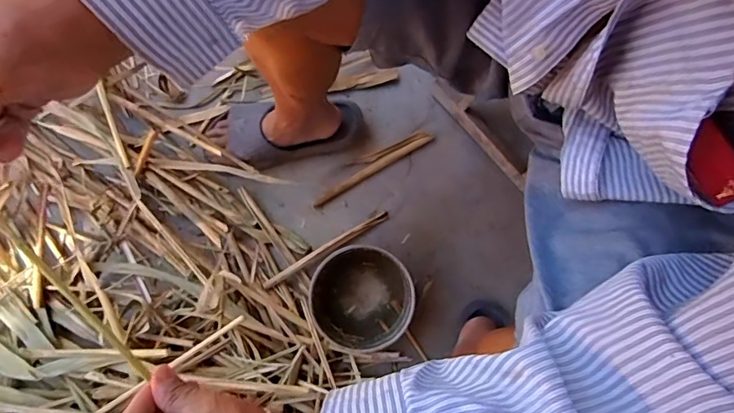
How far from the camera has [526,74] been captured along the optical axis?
348 mm

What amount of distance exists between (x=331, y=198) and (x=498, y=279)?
0.318m

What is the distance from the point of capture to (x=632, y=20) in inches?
11.72

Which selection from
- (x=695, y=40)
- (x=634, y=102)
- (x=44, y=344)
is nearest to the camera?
(x=695, y=40)

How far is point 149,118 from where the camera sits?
80.7 cm

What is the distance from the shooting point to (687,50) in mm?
260

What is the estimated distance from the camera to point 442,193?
0.837m

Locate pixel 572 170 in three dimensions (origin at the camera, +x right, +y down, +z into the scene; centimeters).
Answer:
(18.2, -3.1, 42.2)

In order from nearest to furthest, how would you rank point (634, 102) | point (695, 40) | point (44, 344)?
point (695, 40)
point (634, 102)
point (44, 344)

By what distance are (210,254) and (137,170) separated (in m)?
0.175

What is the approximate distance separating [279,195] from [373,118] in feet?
0.706

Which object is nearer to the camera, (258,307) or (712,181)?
(712,181)

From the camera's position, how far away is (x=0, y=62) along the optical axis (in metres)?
0.256

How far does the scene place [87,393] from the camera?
71.0 centimetres

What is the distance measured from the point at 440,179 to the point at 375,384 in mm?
549

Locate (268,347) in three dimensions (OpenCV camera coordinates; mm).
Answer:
(-159, 227, 770)

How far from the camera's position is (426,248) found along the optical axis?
0.819 m

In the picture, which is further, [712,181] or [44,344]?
[44,344]

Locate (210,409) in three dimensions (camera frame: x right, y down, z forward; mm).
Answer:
(-99, 129, 303)

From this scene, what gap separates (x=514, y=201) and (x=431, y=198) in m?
0.144

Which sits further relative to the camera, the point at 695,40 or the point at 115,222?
the point at 115,222

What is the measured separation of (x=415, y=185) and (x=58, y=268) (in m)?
0.608

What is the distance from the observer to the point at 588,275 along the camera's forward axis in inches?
15.51
